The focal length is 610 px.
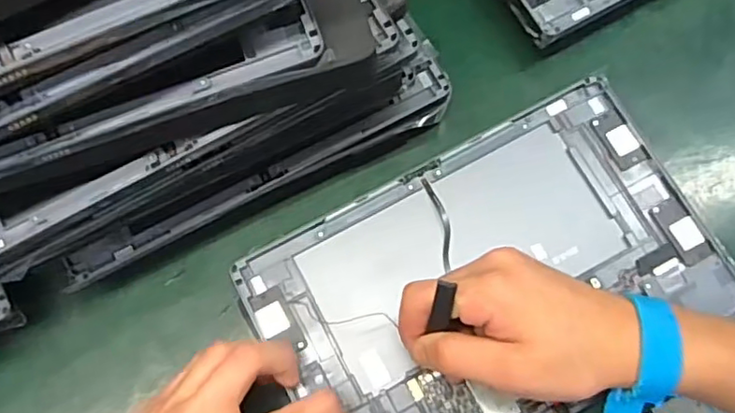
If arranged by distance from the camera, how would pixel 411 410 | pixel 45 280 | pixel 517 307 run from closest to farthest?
pixel 517 307 < pixel 411 410 < pixel 45 280

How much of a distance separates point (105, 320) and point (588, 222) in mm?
301

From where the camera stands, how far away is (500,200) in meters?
0.365

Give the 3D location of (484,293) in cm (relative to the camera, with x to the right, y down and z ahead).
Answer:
(5.5, 4.1, 27.9)

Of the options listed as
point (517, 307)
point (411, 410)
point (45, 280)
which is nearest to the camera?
point (517, 307)

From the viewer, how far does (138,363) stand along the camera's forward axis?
376 mm

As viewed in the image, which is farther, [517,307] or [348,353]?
[348,353]

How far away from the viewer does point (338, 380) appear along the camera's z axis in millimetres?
341

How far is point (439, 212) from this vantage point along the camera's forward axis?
36.3cm

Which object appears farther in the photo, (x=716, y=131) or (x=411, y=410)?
(x=716, y=131)

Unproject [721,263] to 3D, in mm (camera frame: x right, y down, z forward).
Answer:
(203, 33, 333)

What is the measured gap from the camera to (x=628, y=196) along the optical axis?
0.355 m

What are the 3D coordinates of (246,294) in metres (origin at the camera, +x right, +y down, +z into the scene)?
(-0.070, 0.052, 0.355)

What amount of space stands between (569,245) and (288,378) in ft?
0.589

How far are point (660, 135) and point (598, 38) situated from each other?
0.081m

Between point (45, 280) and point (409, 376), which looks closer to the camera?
point (409, 376)

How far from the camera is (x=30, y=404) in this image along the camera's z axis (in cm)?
37.3

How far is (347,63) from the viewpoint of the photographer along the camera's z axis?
11.23 inches

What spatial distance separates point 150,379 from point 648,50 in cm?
38.9

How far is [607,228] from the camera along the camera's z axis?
0.353m

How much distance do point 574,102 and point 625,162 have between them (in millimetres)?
49

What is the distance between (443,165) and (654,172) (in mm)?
127

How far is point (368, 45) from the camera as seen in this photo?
0.289m
